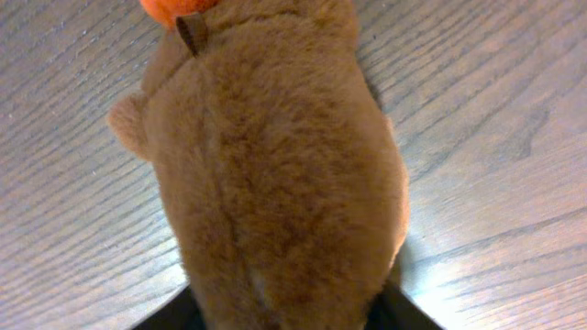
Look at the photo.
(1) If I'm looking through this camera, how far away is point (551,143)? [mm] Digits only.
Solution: 140
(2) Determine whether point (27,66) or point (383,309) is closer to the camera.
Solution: point (383,309)
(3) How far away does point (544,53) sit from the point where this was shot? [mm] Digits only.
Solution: 123
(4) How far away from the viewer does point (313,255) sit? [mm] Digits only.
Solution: 68
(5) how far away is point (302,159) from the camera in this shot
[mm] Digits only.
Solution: 75
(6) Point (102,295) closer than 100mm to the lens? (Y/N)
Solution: N
